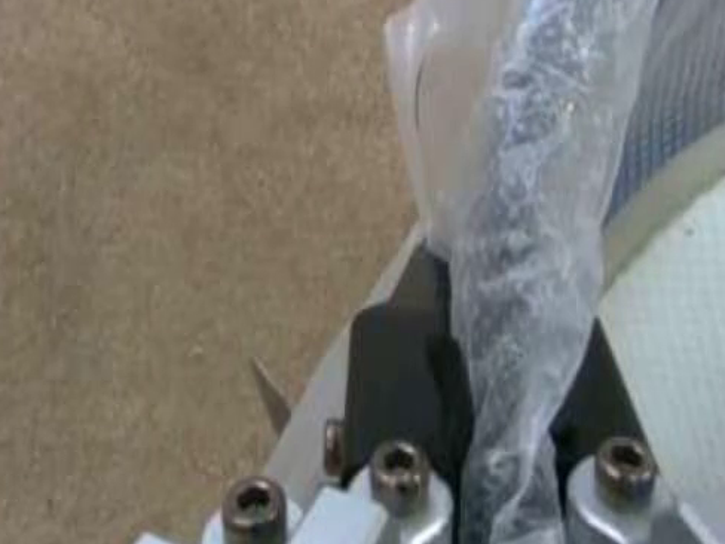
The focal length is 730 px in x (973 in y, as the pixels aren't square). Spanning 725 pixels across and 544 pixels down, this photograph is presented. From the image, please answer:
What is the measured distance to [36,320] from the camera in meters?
0.41

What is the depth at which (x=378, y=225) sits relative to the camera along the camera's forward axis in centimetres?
49.5

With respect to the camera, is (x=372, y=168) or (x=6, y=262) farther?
(x=372, y=168)

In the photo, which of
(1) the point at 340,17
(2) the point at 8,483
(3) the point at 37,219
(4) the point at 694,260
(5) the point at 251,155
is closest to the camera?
(4) the point at 694,260

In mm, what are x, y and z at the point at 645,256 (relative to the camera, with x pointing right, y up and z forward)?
(71, 3, 177)

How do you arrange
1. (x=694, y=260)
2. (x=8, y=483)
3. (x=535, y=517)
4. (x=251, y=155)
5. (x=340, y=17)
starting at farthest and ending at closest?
(x=340, y=17) → (x=251, y=155) → (x=8, y=483) → (x=694, y=260) → (x=535, y=517)

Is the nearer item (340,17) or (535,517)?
(535,517)

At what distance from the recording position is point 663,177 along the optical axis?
175 mm

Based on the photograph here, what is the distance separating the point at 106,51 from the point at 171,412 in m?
0.19

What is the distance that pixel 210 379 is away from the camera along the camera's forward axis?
0.43 meters

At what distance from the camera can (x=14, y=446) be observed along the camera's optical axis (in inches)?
15.41

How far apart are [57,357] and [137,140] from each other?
0.381 ft

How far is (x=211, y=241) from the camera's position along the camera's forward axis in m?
0.46

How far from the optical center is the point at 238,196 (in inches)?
18.64

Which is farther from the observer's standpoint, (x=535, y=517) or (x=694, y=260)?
(x=694, y=260)

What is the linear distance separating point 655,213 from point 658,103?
0.80 inches

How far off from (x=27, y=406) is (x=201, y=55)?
205 millimetres

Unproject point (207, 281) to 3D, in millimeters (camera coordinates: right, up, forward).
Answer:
(-94, -5, 450)

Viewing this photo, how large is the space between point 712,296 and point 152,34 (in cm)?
41.0

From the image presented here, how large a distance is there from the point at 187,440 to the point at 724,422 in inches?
12.18

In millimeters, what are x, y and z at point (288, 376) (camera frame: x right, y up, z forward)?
(-43, -49, 444)

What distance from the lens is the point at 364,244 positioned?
48.7 cm

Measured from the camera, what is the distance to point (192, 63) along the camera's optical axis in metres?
0.49
